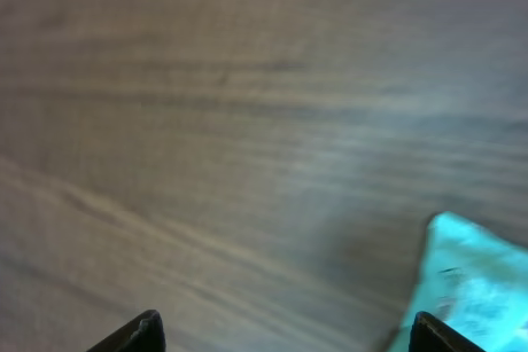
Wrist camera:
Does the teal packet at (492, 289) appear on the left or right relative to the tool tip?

I'd say right.

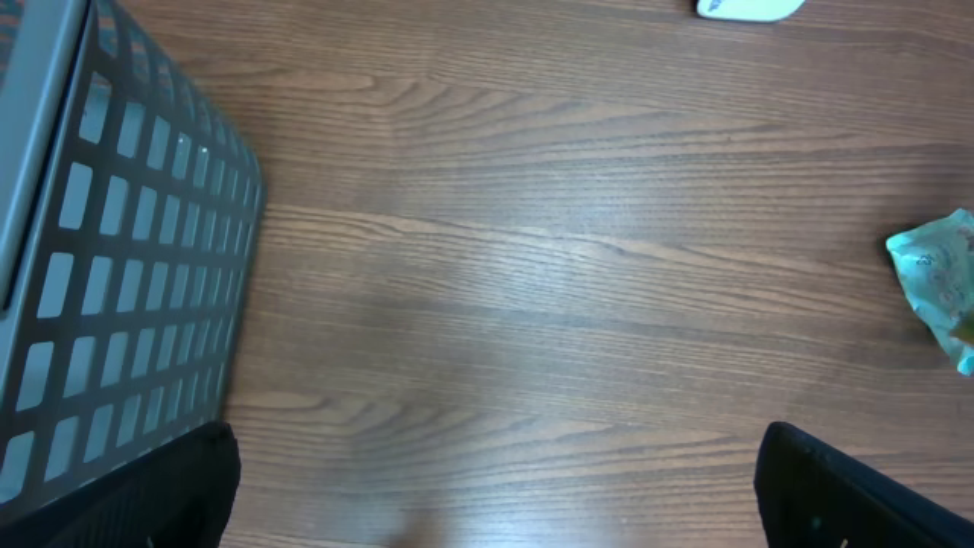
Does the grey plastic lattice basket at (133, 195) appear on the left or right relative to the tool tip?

I'd say left.

